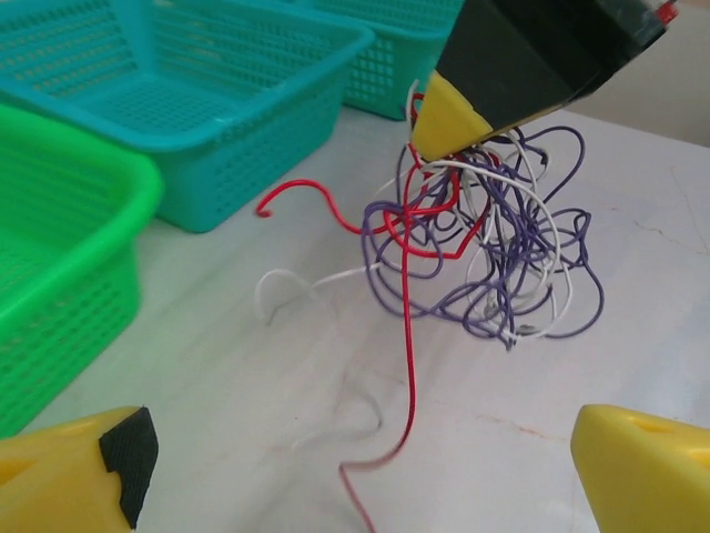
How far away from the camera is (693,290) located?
1.053 ft

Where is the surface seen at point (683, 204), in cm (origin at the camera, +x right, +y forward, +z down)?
(30.2, 39.7, -5.6)

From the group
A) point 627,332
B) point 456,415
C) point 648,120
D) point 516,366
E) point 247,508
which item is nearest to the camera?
point 247,508

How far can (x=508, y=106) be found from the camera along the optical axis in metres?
0.172

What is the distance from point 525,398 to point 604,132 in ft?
1.229

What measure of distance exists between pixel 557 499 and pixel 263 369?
17.3cm

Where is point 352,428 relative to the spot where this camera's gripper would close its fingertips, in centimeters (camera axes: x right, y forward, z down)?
(-0.3, 14.6, 5.4)

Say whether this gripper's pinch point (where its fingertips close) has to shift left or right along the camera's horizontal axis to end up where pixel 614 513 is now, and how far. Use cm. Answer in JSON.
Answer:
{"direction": "right", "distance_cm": 4.7}

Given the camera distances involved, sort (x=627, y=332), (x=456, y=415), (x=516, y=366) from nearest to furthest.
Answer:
(x=456, y=415) → (x=516, y=366) → (x=627, y=332)

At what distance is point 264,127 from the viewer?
0.319 metres

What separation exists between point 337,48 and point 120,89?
0.927 ft

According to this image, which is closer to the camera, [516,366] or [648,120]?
[516,366]

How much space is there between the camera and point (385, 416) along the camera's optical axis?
0.245m

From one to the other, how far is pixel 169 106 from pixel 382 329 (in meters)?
0.380

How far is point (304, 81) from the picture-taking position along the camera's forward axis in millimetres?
315

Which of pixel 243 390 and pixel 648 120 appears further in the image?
pixel 648 120

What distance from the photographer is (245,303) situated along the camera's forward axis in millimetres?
299

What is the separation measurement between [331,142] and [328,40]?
3.76 inches

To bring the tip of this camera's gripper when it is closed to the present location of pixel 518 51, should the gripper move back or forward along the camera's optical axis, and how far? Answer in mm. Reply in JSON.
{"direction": "forward", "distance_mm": 71}

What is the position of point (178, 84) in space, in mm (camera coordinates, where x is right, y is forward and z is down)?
(-218, 531, -222)

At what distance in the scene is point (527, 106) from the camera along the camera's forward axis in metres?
0.170

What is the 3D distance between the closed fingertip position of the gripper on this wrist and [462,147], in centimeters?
13.7

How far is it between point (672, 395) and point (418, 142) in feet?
0.714

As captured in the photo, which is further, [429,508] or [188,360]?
[188,360]

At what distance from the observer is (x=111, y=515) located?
0.080 m

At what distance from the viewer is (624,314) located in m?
0.303

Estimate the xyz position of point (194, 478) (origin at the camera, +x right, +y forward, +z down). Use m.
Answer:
(-0.081, 0.218, 0.107)
